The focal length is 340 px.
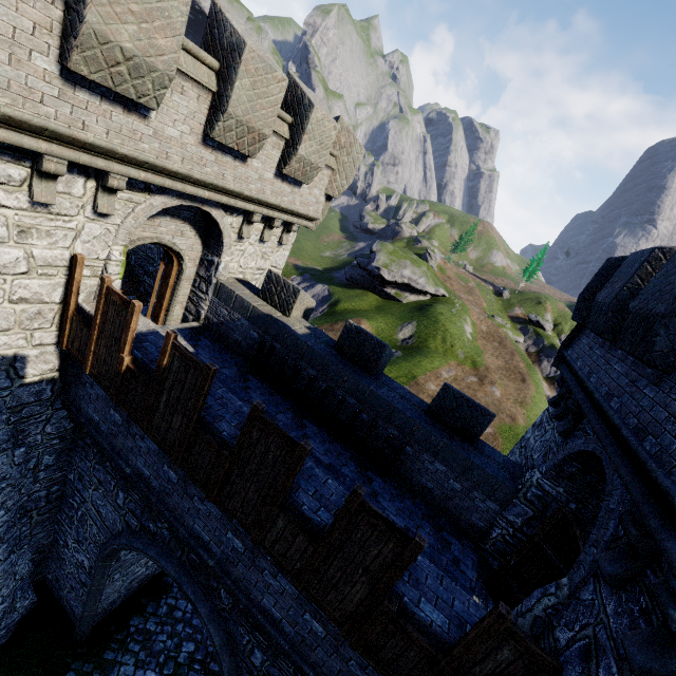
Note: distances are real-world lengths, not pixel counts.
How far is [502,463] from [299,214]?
9392 millimetres

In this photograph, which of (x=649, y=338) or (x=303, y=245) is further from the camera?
(x=303, y=245)

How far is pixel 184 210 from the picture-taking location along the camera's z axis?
9.12 m

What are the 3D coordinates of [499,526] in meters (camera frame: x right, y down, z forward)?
(3.58, 4.19, 7.52)

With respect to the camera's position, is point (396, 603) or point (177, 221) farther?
point (177, 221)

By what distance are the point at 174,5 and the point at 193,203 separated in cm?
376

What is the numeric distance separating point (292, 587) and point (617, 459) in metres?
5.24

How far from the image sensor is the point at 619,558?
371cm

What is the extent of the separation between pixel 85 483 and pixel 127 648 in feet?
21.1

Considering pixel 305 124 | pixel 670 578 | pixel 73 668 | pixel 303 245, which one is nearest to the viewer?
pixel 670 578

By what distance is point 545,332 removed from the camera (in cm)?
5675

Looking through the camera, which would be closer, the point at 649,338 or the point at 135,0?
the point at 649,338

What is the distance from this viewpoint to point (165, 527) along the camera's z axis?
7.93m

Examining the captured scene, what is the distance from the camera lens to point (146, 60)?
17.1ft

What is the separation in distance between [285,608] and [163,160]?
340 inches

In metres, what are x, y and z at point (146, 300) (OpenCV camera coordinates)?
(-7.96, -1.56, 14.03)

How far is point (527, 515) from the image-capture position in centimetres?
721

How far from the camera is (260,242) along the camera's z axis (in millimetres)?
11195

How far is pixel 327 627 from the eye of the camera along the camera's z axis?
5.42m

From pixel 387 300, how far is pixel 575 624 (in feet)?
158

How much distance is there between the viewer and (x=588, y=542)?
440cm

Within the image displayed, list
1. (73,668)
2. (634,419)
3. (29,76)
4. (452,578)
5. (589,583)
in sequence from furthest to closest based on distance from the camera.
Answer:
(73,668) > (452,578) > (29,76) > (634,419) > (589,583)

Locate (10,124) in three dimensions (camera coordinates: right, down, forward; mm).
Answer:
(-4677, -3050, 4820)
